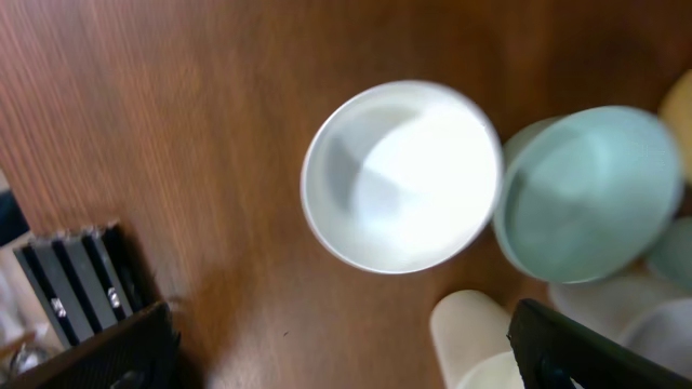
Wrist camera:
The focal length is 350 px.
Depth of the spot at pixel (575, 69) from the viewer? A rough figure will do. -> 24 centimeters
Depth of the spot at pixel (357, 341) from the viewer? A rough figure will do. -> 30 centimeters
Depth of the spot at pixel (336, 67) from the viewer? A rough figure will do. -> 23 centimeters
Depth of the spot at pixel (267, 141) from the viewer? A rough figure will do. -> 24 centimeters
